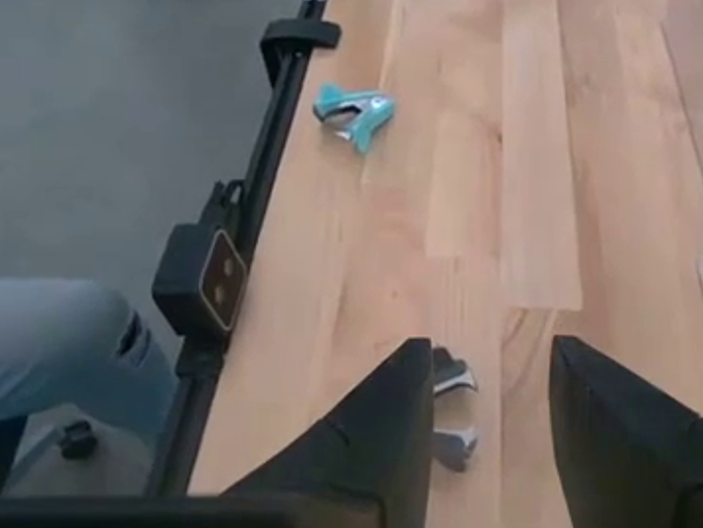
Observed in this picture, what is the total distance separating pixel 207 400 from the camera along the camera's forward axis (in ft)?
1.139

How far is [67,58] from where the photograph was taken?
2049mm

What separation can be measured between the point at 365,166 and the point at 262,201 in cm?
7.2

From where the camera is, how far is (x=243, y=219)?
0.418 metres

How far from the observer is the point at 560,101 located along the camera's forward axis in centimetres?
44.9

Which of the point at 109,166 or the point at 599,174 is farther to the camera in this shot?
the point at 109,166

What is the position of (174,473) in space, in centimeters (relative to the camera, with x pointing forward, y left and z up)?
(32.6, 8.5, -10.2)

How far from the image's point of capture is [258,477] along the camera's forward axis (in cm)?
6.4

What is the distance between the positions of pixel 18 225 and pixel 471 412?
1.587 metres

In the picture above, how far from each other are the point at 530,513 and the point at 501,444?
35 millimetres

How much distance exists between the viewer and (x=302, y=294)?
379 millimetres

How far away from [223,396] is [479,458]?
0.449ft

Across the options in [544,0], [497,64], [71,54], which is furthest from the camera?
[71,54]

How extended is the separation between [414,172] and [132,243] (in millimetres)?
1265

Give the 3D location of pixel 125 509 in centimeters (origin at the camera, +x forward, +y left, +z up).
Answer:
(3.7, 1.2, -1.3)

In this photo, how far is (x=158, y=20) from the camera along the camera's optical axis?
2.123 m

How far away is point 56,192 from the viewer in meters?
1.704

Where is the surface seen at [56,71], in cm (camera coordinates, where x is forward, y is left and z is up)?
(201.3, 86.7, 57.2)

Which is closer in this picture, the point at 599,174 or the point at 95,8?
the point at 599,174

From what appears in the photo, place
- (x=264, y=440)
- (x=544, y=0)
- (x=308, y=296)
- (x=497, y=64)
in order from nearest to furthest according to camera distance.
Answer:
(x=264, y=440) < (x=308, y=296) < (x=497, y=64) < (x=544, y=0)

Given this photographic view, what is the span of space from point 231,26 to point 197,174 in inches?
25.33

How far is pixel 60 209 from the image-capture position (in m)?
1.664

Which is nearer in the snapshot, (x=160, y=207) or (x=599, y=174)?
(x=599, y=174)
